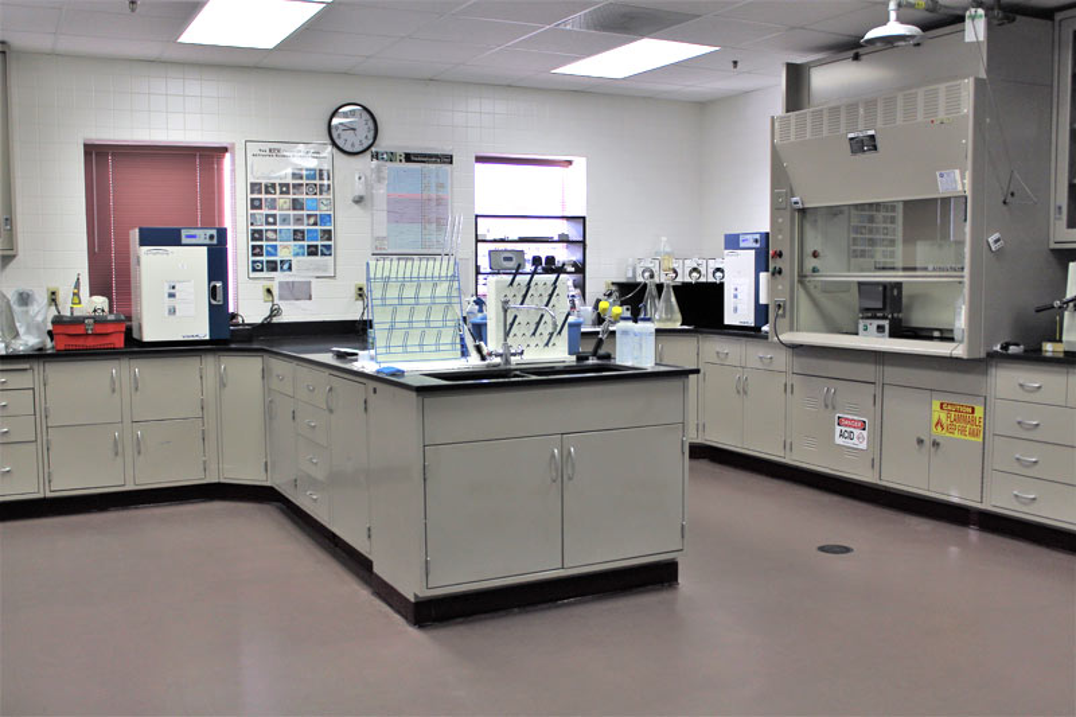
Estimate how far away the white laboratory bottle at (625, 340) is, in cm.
415.2
